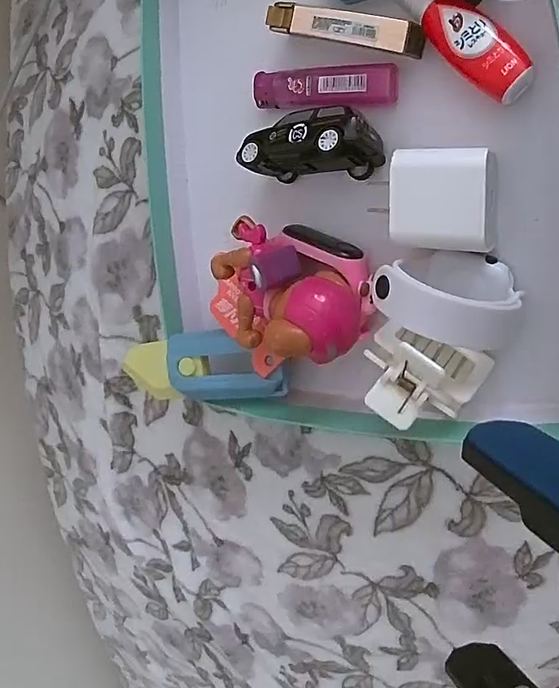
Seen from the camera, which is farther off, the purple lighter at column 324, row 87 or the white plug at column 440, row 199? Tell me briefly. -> Probably the purple lighter.
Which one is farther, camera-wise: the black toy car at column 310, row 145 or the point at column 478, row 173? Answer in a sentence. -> The more distant is the black toy car at column 310, row 145.
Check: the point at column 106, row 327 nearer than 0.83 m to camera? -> yes
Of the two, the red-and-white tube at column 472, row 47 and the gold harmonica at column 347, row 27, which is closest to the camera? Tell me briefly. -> The red-and-white tube, it seems.
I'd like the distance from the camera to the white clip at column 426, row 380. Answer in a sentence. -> It's 0.202 m away.
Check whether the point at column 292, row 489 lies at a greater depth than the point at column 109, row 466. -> no
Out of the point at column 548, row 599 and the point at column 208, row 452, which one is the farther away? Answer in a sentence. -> My answer is the point at column 208, row 452.
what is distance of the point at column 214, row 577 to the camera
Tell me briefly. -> About 0.408 m from the camera.
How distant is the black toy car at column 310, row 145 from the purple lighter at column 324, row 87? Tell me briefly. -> Around 0.037 m, point to point.
